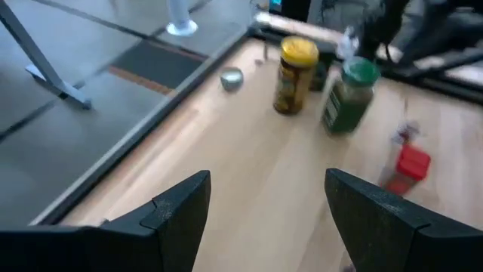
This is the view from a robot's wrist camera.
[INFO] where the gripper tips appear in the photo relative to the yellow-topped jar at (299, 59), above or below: below
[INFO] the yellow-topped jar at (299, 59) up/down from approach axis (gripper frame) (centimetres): up: 4
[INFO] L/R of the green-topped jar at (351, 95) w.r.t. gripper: right
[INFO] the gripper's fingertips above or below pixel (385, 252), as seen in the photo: above
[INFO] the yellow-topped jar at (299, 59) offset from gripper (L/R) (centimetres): right: 6
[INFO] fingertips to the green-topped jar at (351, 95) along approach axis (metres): 0.22
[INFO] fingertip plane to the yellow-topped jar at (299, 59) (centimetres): 23
